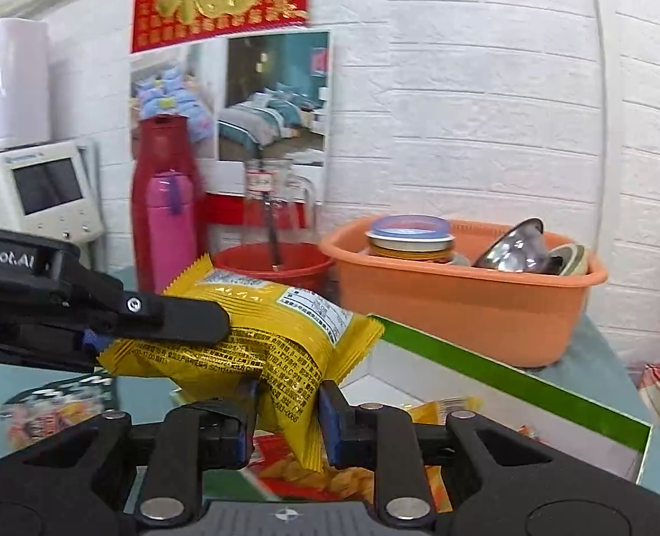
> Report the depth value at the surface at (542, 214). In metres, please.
0.587 m
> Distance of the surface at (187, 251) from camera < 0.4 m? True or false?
false
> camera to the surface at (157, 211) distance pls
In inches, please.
20.2 in
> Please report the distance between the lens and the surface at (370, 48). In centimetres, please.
58.4 cm
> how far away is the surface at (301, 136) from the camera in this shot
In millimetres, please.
629 mm
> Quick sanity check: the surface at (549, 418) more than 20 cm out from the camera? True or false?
true
